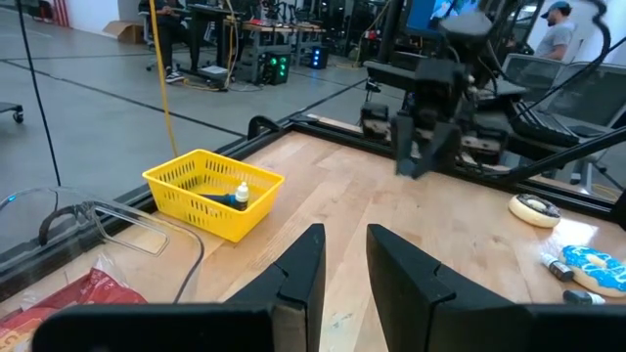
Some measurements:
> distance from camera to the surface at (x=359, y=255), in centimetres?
41.8 centimetres.
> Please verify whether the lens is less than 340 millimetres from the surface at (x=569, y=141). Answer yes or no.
No.
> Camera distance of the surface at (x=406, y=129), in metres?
The camera is 0.397 metres from the surface at (x=406, y=129).
